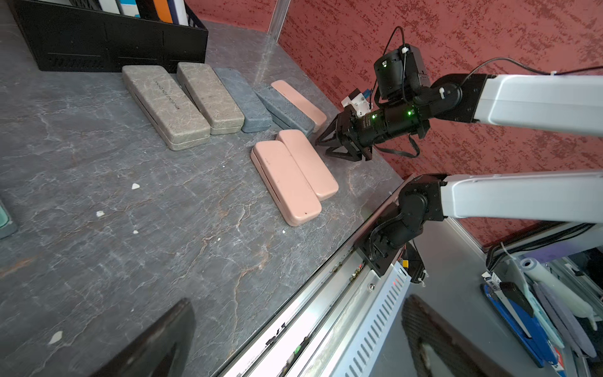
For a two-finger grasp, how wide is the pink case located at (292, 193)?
0.071 m.
